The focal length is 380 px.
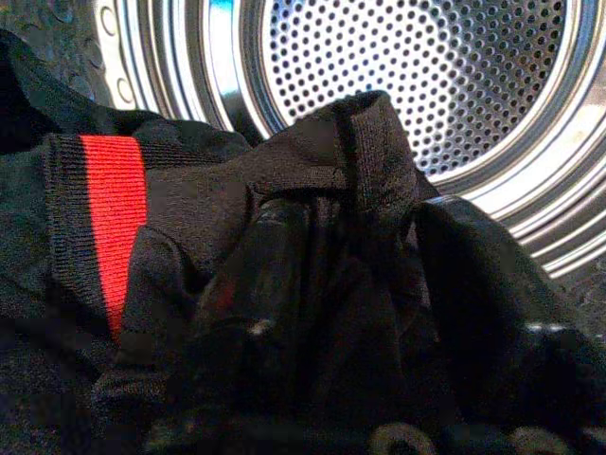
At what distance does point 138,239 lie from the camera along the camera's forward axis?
97 millimetres

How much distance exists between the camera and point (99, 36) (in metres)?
0.376

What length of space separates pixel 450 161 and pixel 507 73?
0.351 feet

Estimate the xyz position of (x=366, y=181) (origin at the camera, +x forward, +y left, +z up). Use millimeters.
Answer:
(92, -15, 10)

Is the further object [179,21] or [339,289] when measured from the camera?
[179,21]

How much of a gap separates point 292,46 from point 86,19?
20.6 cm

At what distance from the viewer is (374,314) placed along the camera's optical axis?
0.094 metres

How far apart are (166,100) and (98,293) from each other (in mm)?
377

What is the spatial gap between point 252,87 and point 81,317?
39.4cm

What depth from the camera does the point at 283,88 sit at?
17.64 inches

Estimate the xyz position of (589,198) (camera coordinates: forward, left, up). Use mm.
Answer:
(401, -300, 26)

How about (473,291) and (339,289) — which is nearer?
(473,291)

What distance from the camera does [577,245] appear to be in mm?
408

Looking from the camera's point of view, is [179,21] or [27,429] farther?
[179,21]

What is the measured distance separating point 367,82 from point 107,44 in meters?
0.276

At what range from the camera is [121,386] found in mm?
82

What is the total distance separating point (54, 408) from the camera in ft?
0.272

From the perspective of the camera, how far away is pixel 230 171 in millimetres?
100

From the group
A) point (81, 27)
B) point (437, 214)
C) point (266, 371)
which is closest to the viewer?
point (266, 371)

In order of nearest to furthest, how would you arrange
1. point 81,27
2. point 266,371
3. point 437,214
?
point 266,371, point 437,214, point 81,27

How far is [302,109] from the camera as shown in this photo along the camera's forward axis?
45.6 cm

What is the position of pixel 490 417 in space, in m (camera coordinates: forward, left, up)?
(0.063, -0.031, -0.032)

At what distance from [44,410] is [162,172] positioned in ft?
0.199
